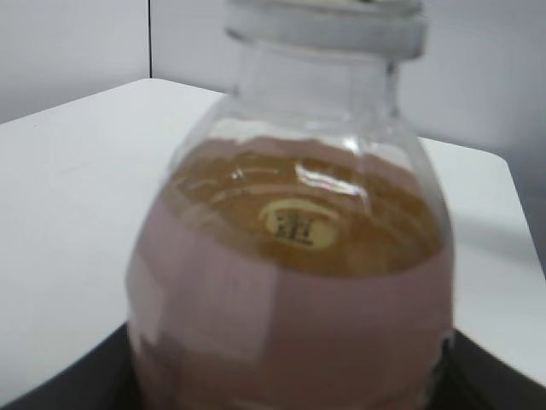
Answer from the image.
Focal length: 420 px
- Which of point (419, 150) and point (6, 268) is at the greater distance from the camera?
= point (419, 150)
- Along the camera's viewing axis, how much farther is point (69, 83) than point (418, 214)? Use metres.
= 0.174
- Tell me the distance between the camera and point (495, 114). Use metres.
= 0.463
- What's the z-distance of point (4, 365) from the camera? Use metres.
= 0.172
